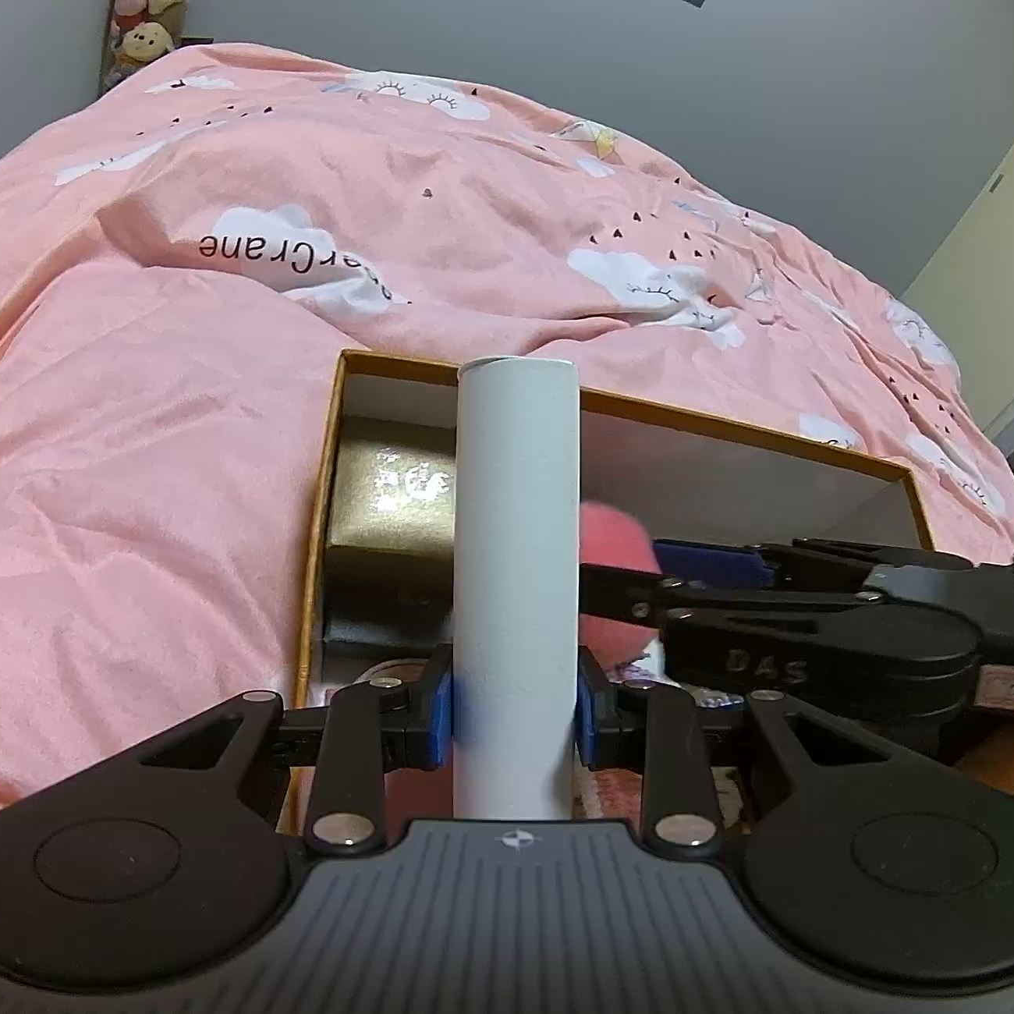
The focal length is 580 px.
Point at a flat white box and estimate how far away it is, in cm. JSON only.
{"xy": [517, 546], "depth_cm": 11.5}
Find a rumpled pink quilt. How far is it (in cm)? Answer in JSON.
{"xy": [122, 436], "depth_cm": 21.3}
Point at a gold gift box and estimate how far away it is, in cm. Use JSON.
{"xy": [388, 499], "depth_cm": 21.6}
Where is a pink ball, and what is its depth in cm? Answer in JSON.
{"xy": [614, 531], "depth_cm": 24.9}
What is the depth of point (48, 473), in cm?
18.4
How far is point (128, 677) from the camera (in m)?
0.147
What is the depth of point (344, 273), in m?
0.364
